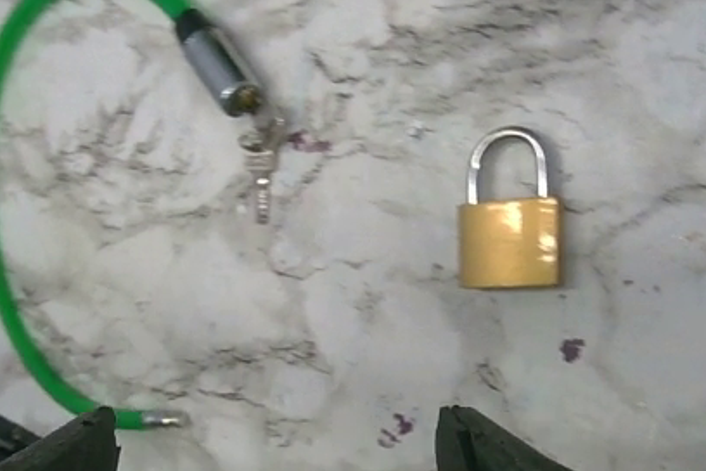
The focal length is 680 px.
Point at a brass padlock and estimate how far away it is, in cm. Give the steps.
Pixel: (511, 246)
Edges: (509, 129), (509, 286)
Size in the image = 286 − 129 = 157 px
True size ≈ 5.7 cm
Depth = focal length × true size / size in the image = 680 × 5.7 / 157 = 24.7 cm
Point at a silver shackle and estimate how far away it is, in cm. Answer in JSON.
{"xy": [502, 134], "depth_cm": 24.3}
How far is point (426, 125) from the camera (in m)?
0.267
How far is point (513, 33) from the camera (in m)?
0.242
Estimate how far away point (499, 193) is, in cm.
25.2
